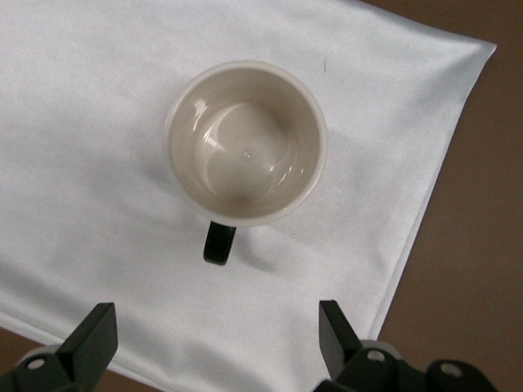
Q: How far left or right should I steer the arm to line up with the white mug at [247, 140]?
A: Right: 1.7 cm
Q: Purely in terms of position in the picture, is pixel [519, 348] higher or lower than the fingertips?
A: Lower
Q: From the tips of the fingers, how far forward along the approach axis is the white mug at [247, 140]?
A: 12.7 cm
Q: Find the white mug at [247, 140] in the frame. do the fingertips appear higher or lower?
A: Lower
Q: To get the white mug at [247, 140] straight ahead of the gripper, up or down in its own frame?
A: Up
